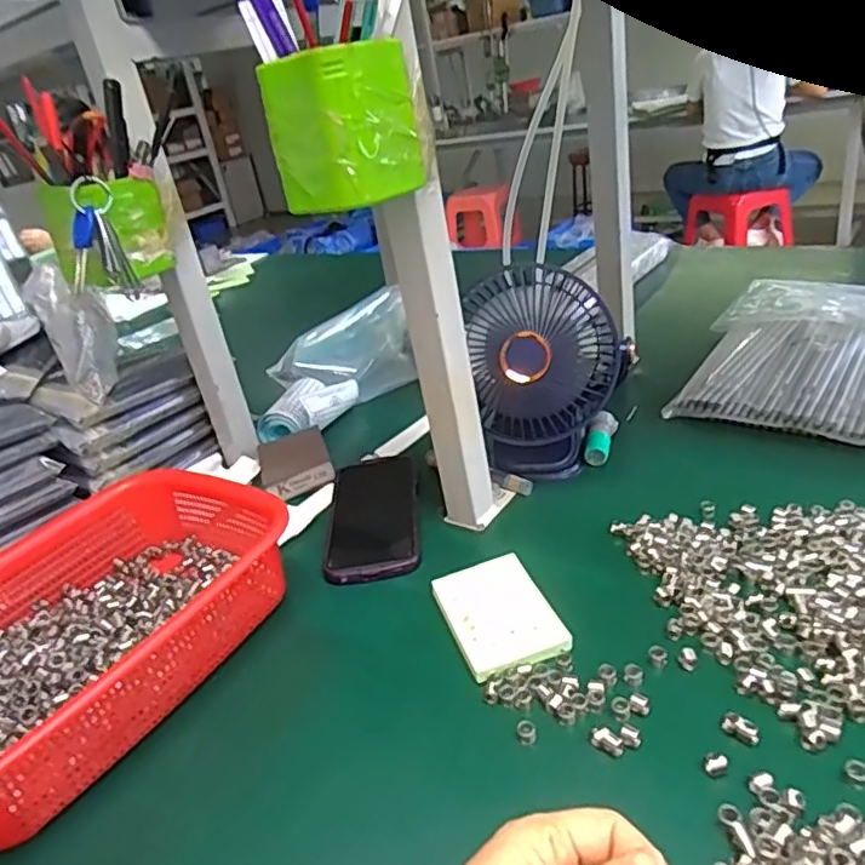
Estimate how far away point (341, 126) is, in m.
0.38
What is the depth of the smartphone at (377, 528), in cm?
61.1
